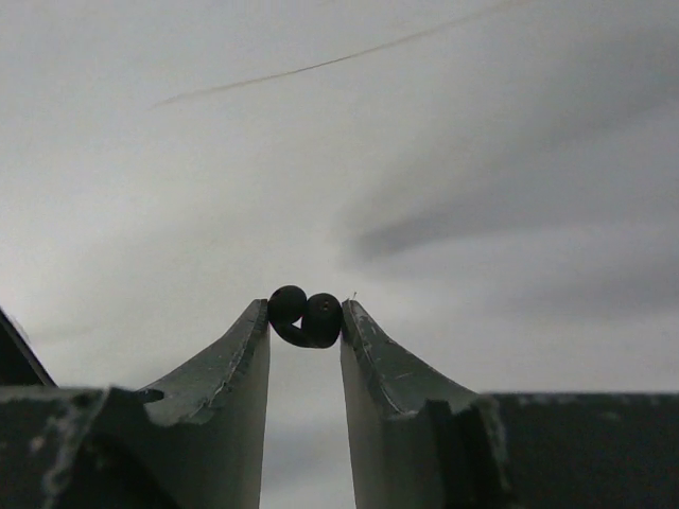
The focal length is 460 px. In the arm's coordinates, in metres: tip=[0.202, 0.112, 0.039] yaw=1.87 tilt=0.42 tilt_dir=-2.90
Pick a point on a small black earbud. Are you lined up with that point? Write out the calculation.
Small black earbud: pixel (290, 306)
Where the gripper would land: (306, 308)
Gap right in the image ≈ -0.005 m
Gap up in the image ≈ 0.005 m
Image right, in the arm's axes = (cos(yaw), sin(yaw)) = (cos(1.87), sin(1.87)) = (-0.295, 0.956)
Image up, in the arm's axes = (-sin(yaw), cos(yaw)) = (-0.956, -0.295)
Move = gap right * image right + gap up * image up = -0.005 * (-0.295, 0.956) + 0.005 * (-0.956, -0.295) = (-0.003, -0.006) m
Target = tip + move = (0.202, 0.112) + (-0.003, -0.006) = (0.199, 0.106) m
Distance to move = sqrt((-0.003)^2 + (-0.006)^2) = 0.007 m
Lined up (within 0.02 m)? 0.007 < 0.02, so yes
